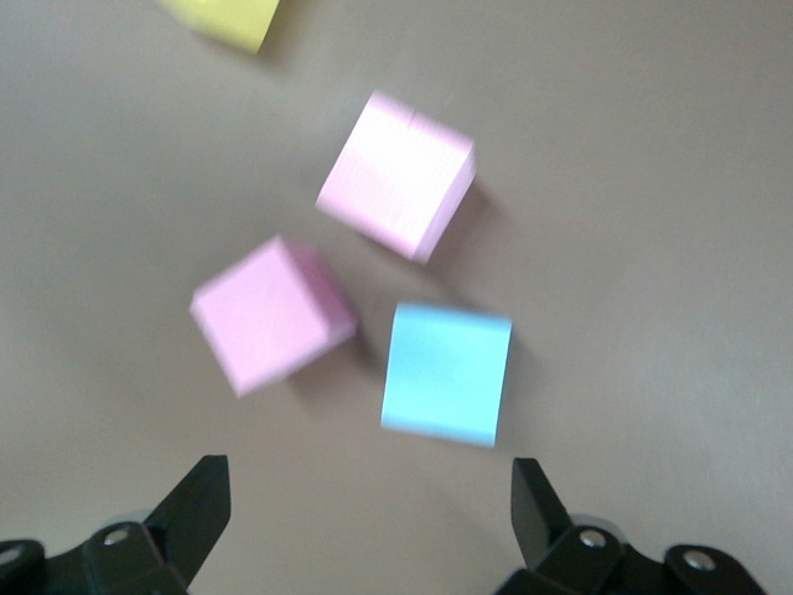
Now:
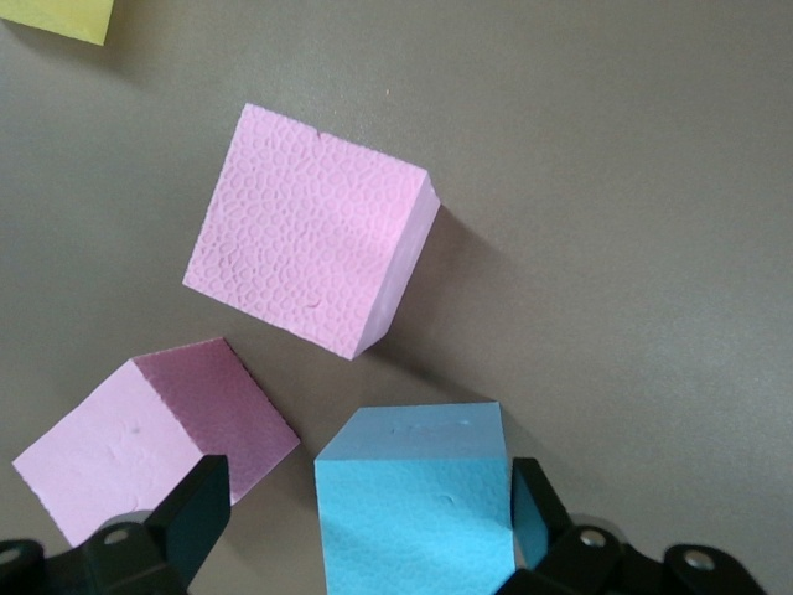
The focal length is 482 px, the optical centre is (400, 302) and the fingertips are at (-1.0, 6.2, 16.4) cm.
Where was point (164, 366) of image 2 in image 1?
[293, 248]
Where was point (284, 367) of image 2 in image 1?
[356, 273]
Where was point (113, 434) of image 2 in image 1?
[259, 286]
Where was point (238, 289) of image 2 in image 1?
[352, 202]
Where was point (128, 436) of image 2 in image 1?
[268, 290]
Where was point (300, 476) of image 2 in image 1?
[358, 350]
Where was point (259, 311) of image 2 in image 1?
[363, 217]
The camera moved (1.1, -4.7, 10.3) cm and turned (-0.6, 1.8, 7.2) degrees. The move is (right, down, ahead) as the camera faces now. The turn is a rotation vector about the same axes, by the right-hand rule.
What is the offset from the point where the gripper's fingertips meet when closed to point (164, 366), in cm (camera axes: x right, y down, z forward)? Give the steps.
Match in image 1: (293, 248)
Lens distortion: small
Without the rotation = (293, 248) rotated by (0.6, -1.8, -7.2) degrees = (271, 257)
Parallax in y = 257 − 366 = -109 px
Pixels from centre = 257 − 302 = -45 px
Depth = (focal length × move down − pixels from centre × move ahead) ÷ parallax = (482 × (-4.7) − (-45) × 10.3) ÷ (-109) = (-2265.4 − (-463.5)) ÷ (-109) = -1801.9 ÷ (-109) = 16.5 cm
Right of the camera = (x − centre x) × depth ÷ focal length = (164 − 400) × 16.5 ÷ 482 = -8.1 cm
Down from the camera = (y − centre y) × depth ÷ focal length = (366 − 302) × 16.5 ÷ 482 = 2.2 cm
Offset = (right, down, depth) − fingertips = (-8.1, 2.2, 16.5) − (-1.0, 6.2, 16.4) = (-7.1, -4.0, 0.1) cm
If I closed now, would that point be between the fingertips? no
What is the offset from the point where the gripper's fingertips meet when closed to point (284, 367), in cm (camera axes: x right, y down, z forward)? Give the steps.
Match in image 1: (356, 273)
Lens distortion: small
Without the rotation = (356, 273) rotated by (0.6, -1.8, -7.2) degrees = (337, 275)
Parallax in y = 275 − 367 = -92 px
Pixels from centre = 275 − 302 = -27 px
Depth = (focal length × move down − pixels from centre × move ahead) ÷ parallax = (482 × (-4.7) − (-27) × 10.3) ÷ (-92) = (-2265.4 − (-278.1)) ÷ (-92) = -1987.3 ÷ (-92) = 21.6 cm
Right of the camera = (x − centre x) × depth ÷ focal length = (284 − 400) × 21.6 ÷ 482 = -5.2 cm
Down from the camera = (y − centre y) × depth ÷ focal length = (367 − 302) × 21.6 ÷ 482 = 2.9 cm
Offset = (right, down, depth) − fingertips = (-5.2, 2.9, 21.6) − (-1.0, 6.2, 16.4) = (-4.2, -3.3, 5.2) cm
If I closed now, would that point be between the fingertips? no
